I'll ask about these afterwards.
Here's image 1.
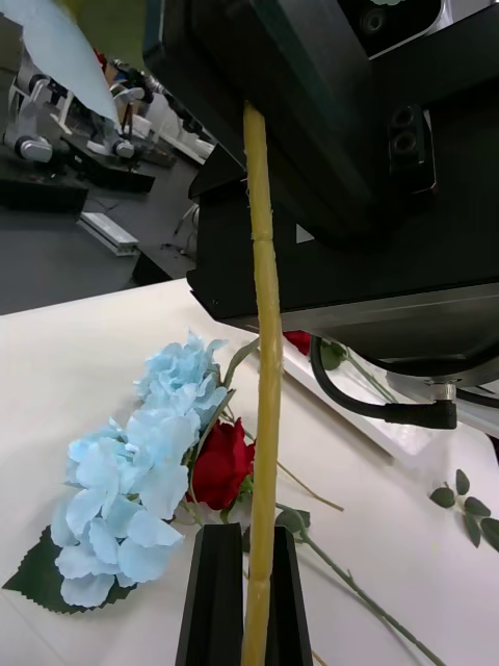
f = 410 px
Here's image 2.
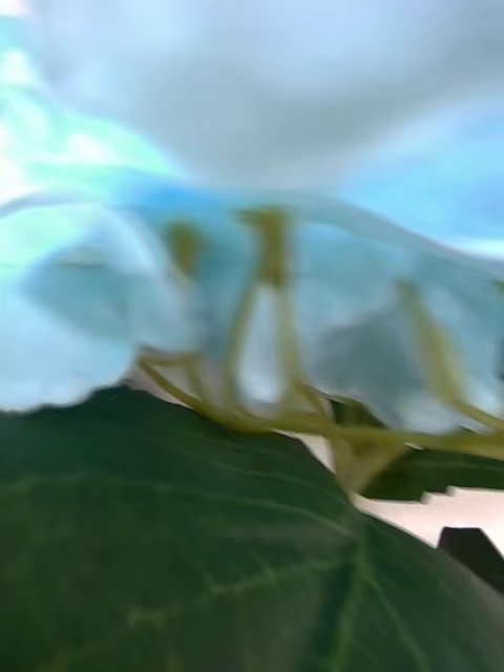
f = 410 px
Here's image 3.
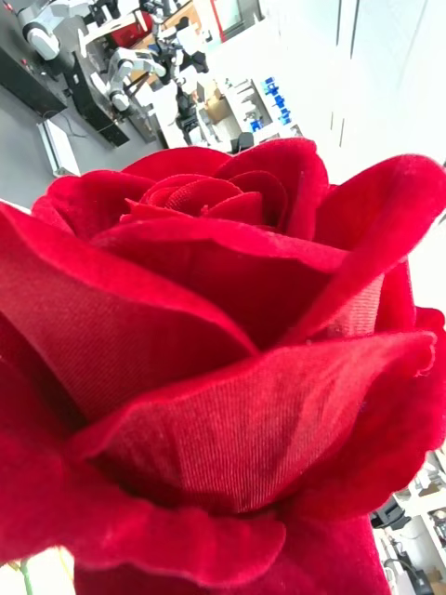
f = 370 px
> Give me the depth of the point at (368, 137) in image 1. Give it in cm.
8.6 cm.
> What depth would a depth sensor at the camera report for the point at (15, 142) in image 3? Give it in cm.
203.0 cm.
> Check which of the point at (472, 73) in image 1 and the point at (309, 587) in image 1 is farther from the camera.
The point at (309, 587) in image 1.
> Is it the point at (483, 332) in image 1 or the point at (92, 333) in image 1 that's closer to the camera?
The point at (483, 332) in image 1.
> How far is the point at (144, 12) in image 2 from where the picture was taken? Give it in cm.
11.9 cm.
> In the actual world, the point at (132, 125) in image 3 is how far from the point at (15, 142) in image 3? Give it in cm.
293.0 cm.
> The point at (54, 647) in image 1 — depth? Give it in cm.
25.3 cm.
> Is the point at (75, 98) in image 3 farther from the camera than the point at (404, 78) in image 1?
Yep.
